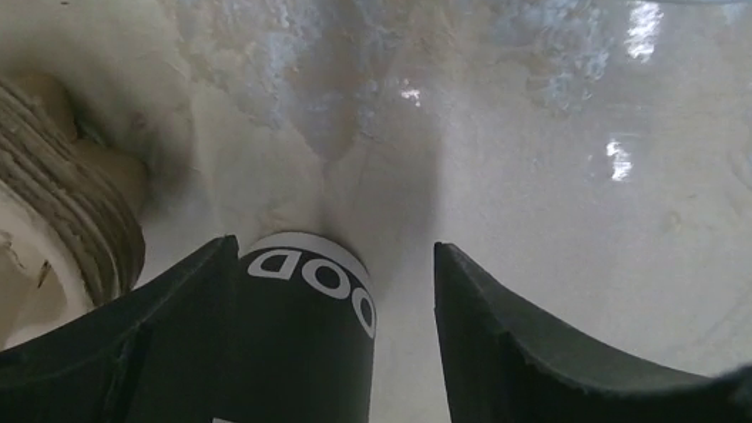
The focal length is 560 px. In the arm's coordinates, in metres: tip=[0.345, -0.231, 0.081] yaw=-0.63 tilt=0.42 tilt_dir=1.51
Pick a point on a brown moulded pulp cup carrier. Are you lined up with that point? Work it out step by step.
Brown moulded pulp cup carrier: at (0, 211)
Where the gripper would land: (382, 145)
Gap right in the picture ≈ -0.095 m
Gap up in the picture ≈ 0.004 m
Picture right, in the arm's axes = (cos(yaw), sin(yaw)) = (cos(-0.63), sin(-0.63)) = (0.808, -0.589)
Picture up, in the arm's axes = (-sin(yaw), cos(yaw)) = (0.589, 0.808)
Move = gap right × picture right + gap up × picture up = -0.095 × (0.808, -0.589) + 0.004 × (0.589, 0.808) = (-0.074, 0.059) m
Goal = tip + move = (0.345, -0.231) + (-0.074, 0.059) = (0.271, -0.172) m
Distance to move = √((-0.074)² + 0.059²) = 0.095 m
Lined up (within 0.02 m)? 0.095 ≥ 0.02, so no
